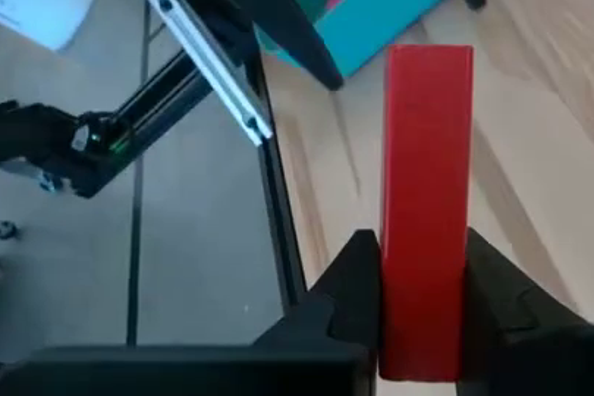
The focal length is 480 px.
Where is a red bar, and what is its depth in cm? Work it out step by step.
Location: (427, 118)
Opposite edges: (419, 380), (430, 46)
Size in pixels = √((430 − 419)² + (380 − 46)²) = 334 px
Actual size ≈ 5.7 cm
Depth = focal length × actual size / size in pixels = 480 × 5.7 / 334 = 8.2 cm
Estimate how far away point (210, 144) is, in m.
2.064
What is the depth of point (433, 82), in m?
0.080
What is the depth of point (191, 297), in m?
1.722
